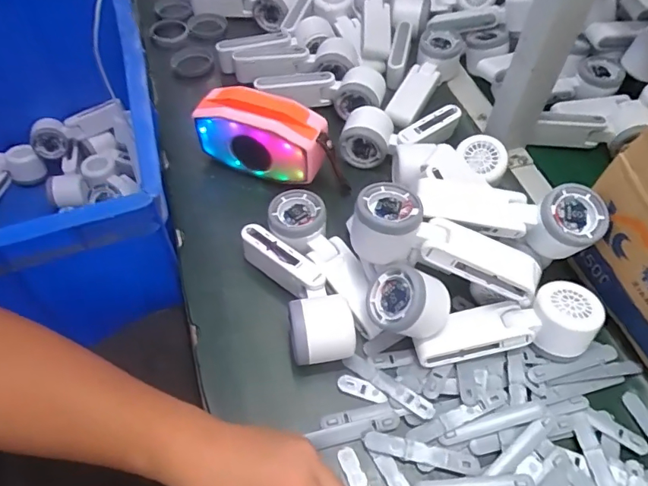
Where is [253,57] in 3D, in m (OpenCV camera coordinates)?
(-0.094, -0.248, 0.651)

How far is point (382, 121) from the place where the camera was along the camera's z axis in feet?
1.974

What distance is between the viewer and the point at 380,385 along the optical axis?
0.443 m

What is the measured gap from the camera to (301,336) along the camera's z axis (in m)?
0.436

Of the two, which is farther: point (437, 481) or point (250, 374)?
point (250, 374)

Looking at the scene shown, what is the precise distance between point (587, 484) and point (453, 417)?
113 millimetres

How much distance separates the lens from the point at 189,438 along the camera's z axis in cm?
34.2

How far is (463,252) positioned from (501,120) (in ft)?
0.866

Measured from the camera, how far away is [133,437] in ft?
1.102

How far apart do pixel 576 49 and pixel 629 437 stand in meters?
0.514

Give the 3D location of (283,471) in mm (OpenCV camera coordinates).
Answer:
(-27, 153, 325)

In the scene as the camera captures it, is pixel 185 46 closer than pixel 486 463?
No

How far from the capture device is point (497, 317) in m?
0.444

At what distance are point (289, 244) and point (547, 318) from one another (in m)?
0.250

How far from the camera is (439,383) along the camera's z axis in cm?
44.1

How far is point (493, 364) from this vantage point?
453 millimetres

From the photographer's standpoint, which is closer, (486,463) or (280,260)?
(486,463)

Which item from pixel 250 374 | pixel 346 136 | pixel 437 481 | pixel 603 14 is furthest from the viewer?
pixel 603 14

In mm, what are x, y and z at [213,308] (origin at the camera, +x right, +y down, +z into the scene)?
(-111, 66, 491)

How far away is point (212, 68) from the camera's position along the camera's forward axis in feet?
2.251

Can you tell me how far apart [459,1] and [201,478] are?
732 millimetres

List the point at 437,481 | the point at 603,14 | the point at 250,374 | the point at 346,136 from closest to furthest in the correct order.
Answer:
the point at 437,481, the point at 250,374, the point at 346,136, the point at 603,14

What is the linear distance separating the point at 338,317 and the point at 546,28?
1.180 feet
